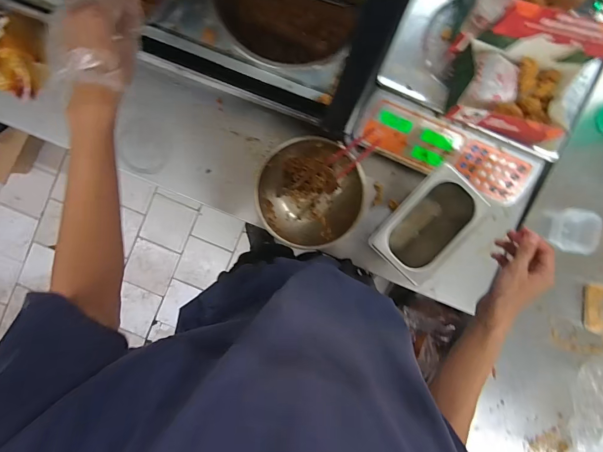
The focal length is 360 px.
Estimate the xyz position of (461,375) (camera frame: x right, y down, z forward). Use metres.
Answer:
(0.222, 0.207, 0.496)

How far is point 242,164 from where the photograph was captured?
726 millimetres

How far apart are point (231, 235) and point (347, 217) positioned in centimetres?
99.6

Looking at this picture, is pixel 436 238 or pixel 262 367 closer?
pixel 262 367

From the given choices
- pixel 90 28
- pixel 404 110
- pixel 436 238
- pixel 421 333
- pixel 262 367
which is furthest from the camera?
pixel 421 333

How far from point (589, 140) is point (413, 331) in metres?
0.767

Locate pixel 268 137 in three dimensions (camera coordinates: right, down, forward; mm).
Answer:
(-65, -174, 701)

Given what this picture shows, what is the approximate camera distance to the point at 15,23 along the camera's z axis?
64.9 cm

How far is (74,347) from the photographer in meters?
0.295

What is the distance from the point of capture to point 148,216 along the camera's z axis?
5.188 feet

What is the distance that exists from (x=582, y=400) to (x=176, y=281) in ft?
4.771

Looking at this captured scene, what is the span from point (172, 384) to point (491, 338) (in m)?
0.423

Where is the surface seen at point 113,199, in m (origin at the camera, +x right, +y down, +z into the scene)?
(-0.235, -0.033, 0.447)

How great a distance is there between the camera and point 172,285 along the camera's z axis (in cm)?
161.8

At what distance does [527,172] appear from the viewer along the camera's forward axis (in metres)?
0.623

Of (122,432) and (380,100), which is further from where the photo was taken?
(380,100)

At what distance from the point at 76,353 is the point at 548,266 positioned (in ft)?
1.868

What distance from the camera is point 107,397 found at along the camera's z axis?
0.784 ft

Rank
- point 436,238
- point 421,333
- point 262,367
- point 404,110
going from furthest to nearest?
point 421,333
point 436,238
point 404,110
point 262,367

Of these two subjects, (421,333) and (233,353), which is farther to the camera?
(421,333)

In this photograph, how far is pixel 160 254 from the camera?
5.294 ft

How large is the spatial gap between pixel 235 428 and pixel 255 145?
0.567m

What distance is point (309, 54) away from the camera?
54.0 cm
